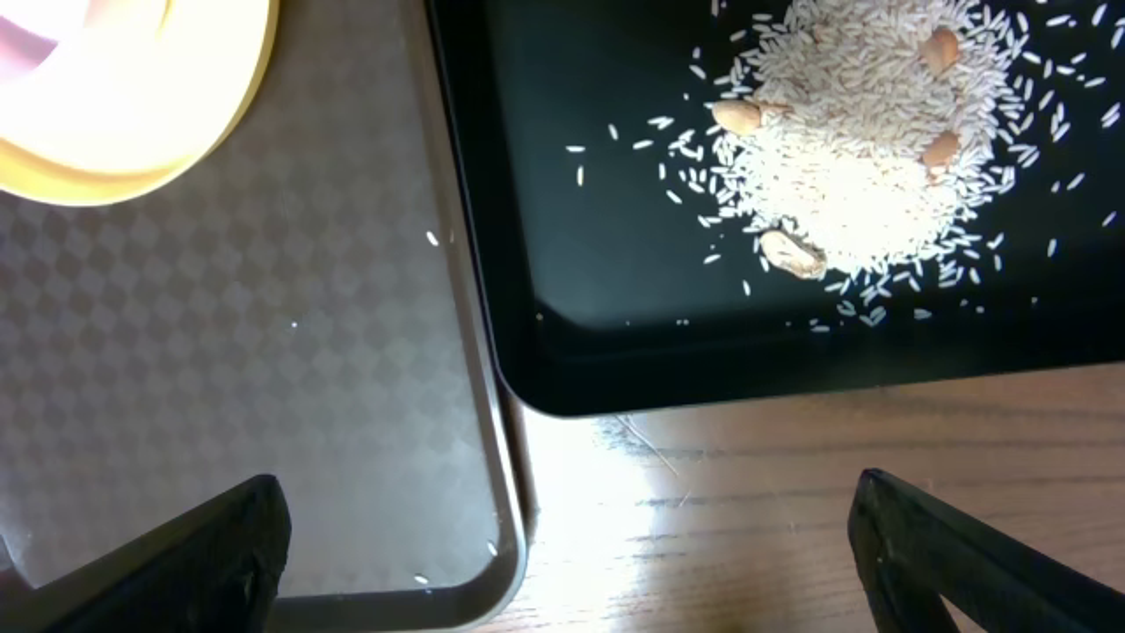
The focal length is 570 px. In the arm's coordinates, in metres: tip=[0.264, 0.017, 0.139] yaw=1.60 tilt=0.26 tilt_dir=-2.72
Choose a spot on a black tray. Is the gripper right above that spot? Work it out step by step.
Black tray: at (580, 280)
Where the gripper would land: (595, 331)
Error right in the picture ≈ -0.006 m
Error up in the picture ≈ 0.022 m
Picture right, in the arm's axes = (cos(yaw), sin(yaw)) = (cos(1.60), sin(1.60)) = (-0.029, 1.000)
Picture up, in the arm's axes = (-sin(yaw), cos(yaw)) = (-1.000, -0.029)
Move = error right * picture right + error up * picture up = -0.006 * (-0.029, 1.000) + 0.022 * (-1.000, -0.029) = (-0.022, -0.007) m
New position = tip + move = (0.264, 0.017) + (-0.022, -0.007) = (0.242, 0.010) m
Length of the move = sqrt((-0.022)^2 + (-0.007)^2) = 0.023 m
Lined up (within 0.02 m)? 0.023 >= 0.02, so no
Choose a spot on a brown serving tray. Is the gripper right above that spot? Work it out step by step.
Brown serving tray: at (264, 387)
Where the gripper would land: (595, 331)
Error right in the picture ≈ -0.156 m
Error up in the picture ≈ -0.032 m
Picture right, in the arm's axes = (cos(yaw), sin(yaw)) = (cos(1.60), sin(1.60)) = (-0.029, 1.000)
Picture up, in the arm's axes = (-sin(yaw), cos(yaw)) = (-1.000, -0.029)
Move = error right * picture right + error up * picture up = -0.156 * (-0.029, 1.000) + (-0.032) * (-1.000, -0.029) = (0.037, -0.155) m
New position = tip + move = (0.264, 0.017) + (0.037, -0.155) = (0.301, -0.138) m
Length of the move = sqrt(0.037^2 + (-0.155)^2) = 0.159 m
Lined up (within 0.02 m)? 0.159 >= 0.02, so no
